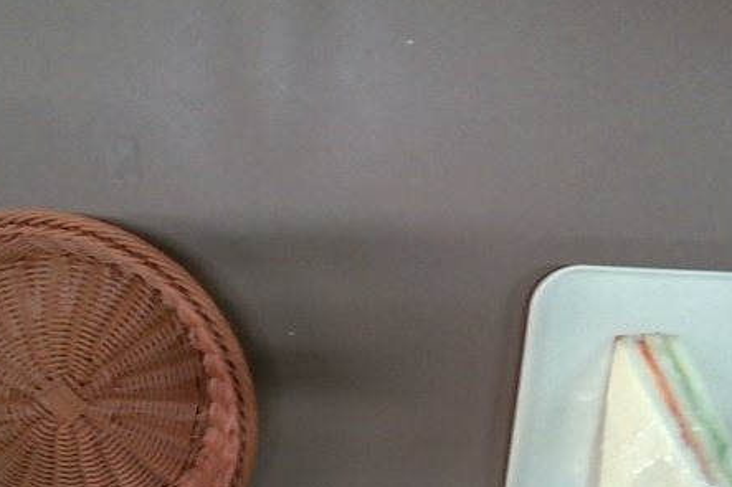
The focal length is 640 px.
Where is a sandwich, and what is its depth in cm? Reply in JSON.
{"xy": [673, 441], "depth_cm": 42.6}
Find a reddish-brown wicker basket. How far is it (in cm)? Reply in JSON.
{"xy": [47, 400], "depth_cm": 49.4}
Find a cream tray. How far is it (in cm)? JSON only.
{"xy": [551, 433], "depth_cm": 49.6}
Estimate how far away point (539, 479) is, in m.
0.505
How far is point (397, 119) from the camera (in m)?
0.454
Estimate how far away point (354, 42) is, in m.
0.444
